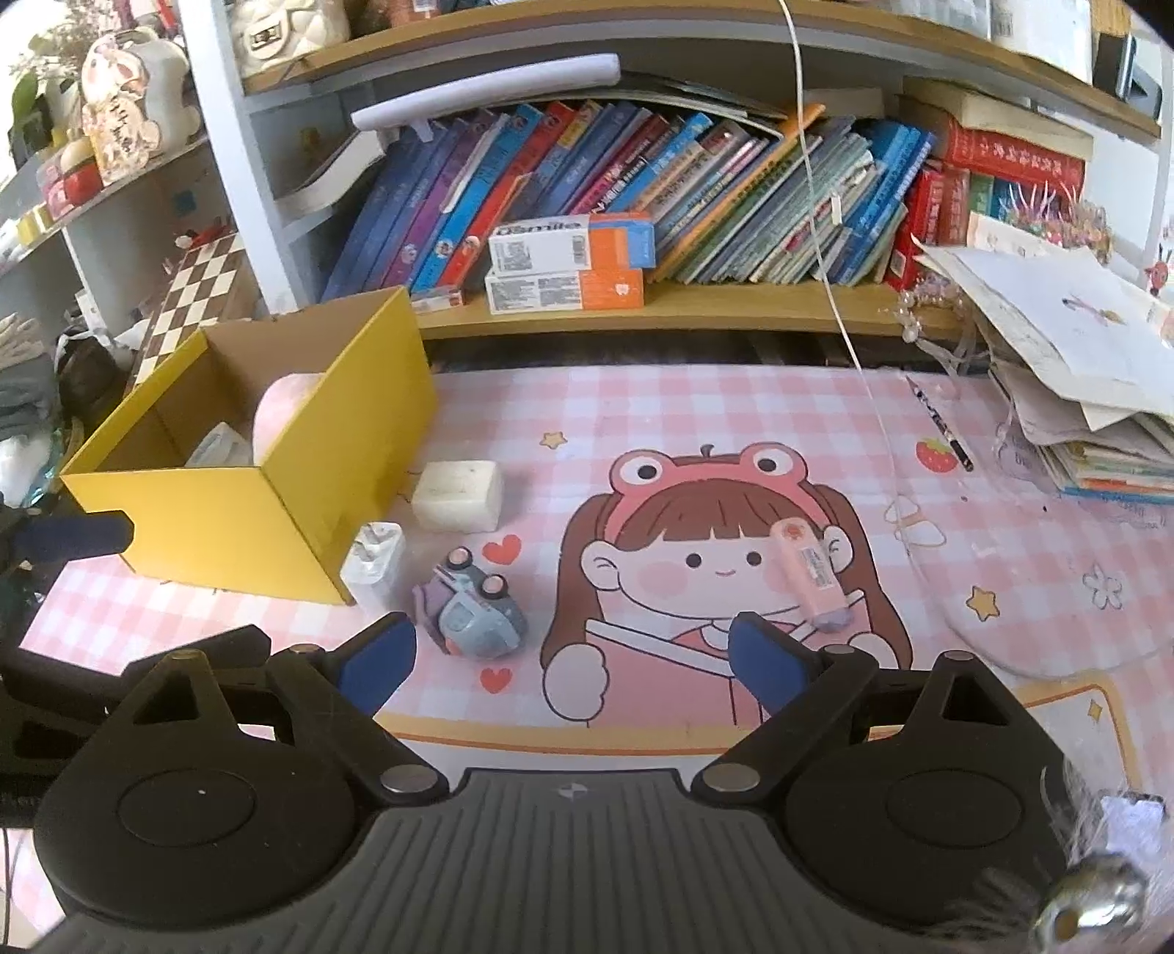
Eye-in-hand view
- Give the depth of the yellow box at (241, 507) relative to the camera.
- approx. 26.2 cm
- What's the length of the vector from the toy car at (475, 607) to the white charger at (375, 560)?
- approx. 6.2 cm
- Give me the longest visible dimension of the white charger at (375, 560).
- approx. 5.1 cm
